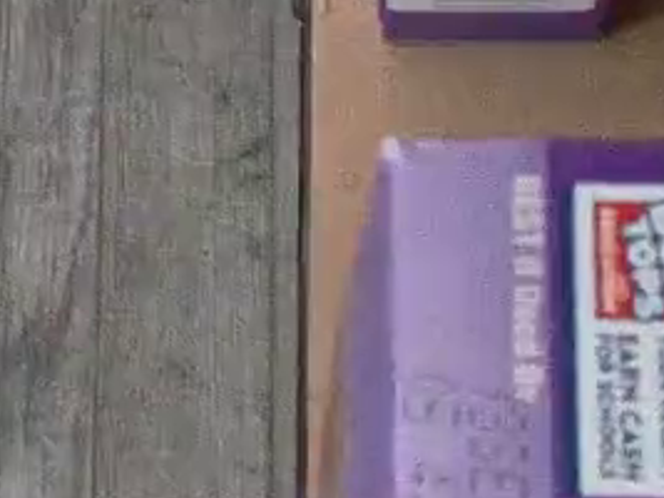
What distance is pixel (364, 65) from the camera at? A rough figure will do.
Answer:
13 inches
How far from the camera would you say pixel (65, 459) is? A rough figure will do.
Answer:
15 inches
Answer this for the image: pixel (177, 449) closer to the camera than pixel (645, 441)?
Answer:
No
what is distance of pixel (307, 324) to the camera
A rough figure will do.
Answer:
13 inches
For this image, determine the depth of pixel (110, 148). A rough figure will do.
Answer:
16 inches
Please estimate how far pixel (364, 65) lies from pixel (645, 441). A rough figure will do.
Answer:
9 inches
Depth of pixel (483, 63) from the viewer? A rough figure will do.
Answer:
13 inches
